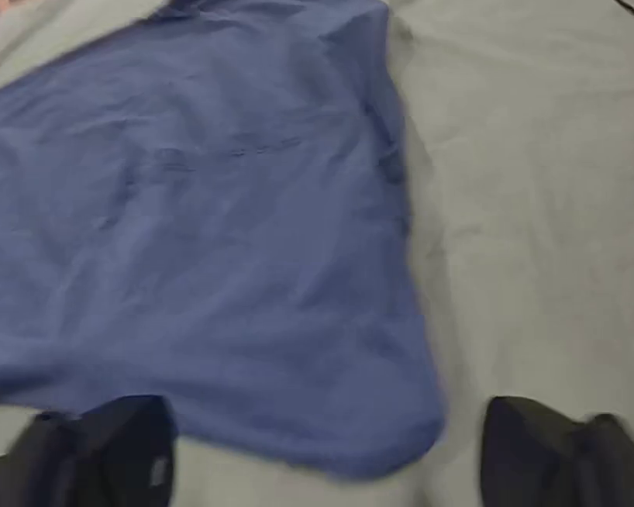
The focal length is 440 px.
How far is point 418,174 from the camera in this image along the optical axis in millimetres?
255

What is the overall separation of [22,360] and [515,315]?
27.5 cm

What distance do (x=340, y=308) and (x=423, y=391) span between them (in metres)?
0.06

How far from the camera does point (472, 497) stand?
0.512 ft

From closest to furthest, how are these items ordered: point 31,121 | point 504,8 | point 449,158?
point 449,158 → point 504,8 → point 31,121

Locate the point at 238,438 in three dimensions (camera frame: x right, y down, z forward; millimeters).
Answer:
(-36, 84, 188)

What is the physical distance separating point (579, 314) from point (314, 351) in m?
0.13

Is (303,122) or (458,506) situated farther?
(303,122)

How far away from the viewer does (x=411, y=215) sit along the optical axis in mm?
238

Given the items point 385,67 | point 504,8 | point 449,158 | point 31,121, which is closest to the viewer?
point 449,158

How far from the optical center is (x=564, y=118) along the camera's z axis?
0.26 m

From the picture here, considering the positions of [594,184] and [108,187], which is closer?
[594,184]

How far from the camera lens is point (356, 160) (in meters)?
0.25

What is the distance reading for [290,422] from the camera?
18.7 cm

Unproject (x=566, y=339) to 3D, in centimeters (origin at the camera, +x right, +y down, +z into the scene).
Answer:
(11.4, 4.1, 18.1)

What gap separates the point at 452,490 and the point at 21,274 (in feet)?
0.98

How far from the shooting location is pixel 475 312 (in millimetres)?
200

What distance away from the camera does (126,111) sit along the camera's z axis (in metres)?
0.35

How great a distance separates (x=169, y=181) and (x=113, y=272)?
0.07 meters

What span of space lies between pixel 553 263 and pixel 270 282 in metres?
0.15

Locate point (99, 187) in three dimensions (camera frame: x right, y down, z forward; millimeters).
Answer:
(-163, -47, 302)

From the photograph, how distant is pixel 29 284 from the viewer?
0.871ft

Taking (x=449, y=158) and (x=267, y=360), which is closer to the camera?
(x=267, y=360)
